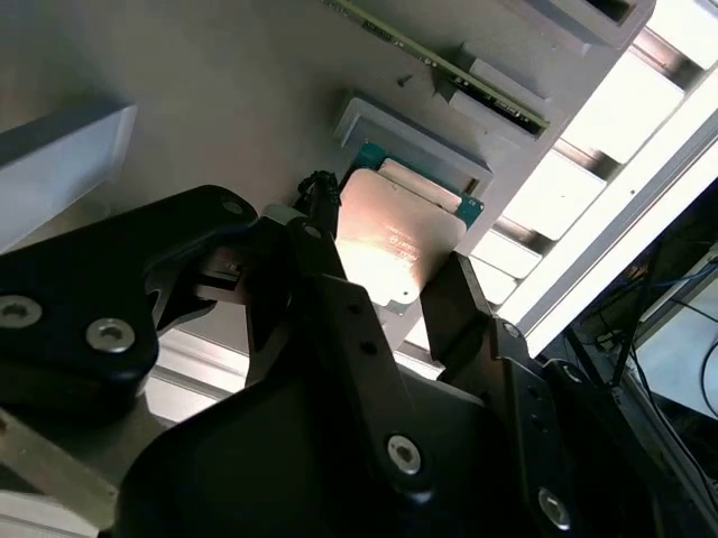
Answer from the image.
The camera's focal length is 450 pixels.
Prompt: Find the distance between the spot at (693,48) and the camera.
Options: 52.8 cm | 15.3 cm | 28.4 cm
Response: 15.3 cm

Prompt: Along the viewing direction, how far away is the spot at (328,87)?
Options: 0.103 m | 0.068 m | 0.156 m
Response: 0.156 m

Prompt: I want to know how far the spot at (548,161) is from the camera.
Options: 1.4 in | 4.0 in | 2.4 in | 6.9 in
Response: 6.9 in

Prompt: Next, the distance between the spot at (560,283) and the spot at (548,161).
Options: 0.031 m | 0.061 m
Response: 0.061 m

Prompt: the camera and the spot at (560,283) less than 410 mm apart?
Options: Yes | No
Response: Yes

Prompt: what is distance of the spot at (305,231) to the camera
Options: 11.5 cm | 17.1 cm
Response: 11.5 cm

